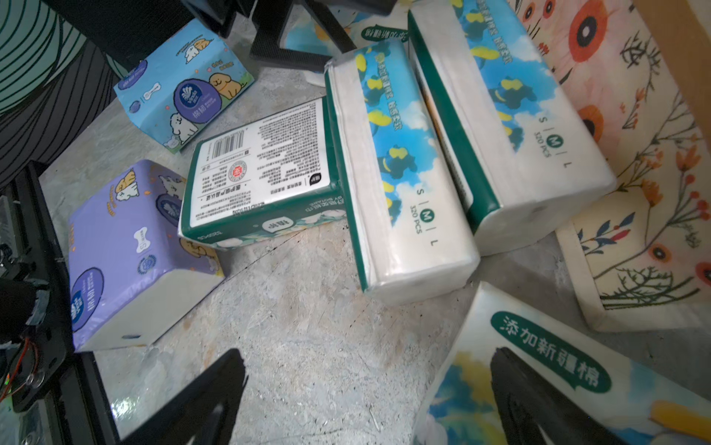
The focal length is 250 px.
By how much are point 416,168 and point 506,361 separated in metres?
0.082

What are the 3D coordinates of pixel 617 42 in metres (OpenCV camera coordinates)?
(0.145, -0.094, 0.141)

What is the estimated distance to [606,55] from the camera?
0.149 meters

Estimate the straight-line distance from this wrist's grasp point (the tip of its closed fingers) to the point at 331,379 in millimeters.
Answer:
109

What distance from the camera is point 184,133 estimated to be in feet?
0.995

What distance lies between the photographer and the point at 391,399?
0.169 metres

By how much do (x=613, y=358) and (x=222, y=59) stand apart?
391 millimetres

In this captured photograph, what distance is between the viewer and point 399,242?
0.114 metres

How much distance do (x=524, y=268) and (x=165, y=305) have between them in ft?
0.929

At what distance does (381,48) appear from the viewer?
15.9cm

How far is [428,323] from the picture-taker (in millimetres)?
179

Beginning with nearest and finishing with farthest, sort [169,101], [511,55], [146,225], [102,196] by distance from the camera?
[511,55], [146,225], [102,196], [169,101]

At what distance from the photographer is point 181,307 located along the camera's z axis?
223 mm

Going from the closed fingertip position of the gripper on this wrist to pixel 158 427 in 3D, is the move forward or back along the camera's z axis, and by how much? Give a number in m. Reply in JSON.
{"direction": "back", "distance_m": 0.034}

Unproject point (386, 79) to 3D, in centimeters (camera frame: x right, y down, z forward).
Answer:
(1.5, -7.8, 14.9)

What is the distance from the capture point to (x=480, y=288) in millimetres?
132

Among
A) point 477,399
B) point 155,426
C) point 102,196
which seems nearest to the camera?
point 155,426

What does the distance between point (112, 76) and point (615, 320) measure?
73.2 cm

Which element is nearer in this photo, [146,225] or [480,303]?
[480,303]

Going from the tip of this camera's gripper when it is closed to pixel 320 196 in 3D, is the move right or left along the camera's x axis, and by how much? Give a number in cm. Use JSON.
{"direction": "left", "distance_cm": 3.0}

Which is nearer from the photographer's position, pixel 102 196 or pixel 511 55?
pixel 511 55

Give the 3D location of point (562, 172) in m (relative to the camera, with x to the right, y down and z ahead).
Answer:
(0.085, -0.019, 0.107)

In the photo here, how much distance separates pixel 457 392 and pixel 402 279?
57 millimetres

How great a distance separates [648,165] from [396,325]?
6.58 inches

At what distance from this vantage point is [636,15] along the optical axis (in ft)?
0.423

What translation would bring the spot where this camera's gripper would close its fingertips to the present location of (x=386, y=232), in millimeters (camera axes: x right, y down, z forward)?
(11, -45, 22)

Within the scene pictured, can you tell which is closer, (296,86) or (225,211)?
(225,211)
